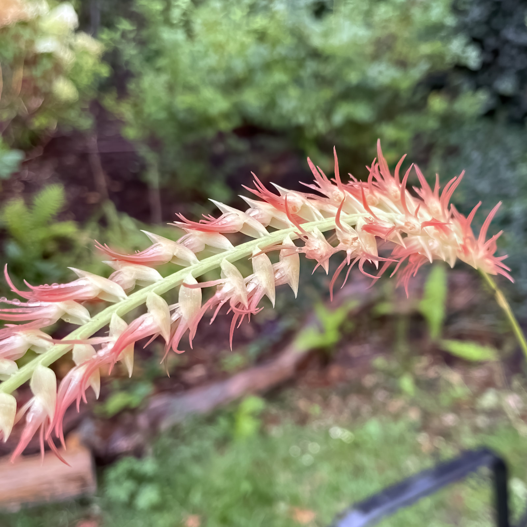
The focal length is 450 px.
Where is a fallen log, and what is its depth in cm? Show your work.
Pixel: (215, 391)
Opposite edges: (95, 452), (378, 294)
Span in pixels = √((378 − 95)² + (452 − 294)²) = 324 px
Physical span ≈ 90.0 cm
Depth = focal length × physical span / span in pixels = 450 × 90.0 / 324 = 125.0 cm
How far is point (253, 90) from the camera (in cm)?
116.4
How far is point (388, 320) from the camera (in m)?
1.42
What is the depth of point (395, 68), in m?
1.11
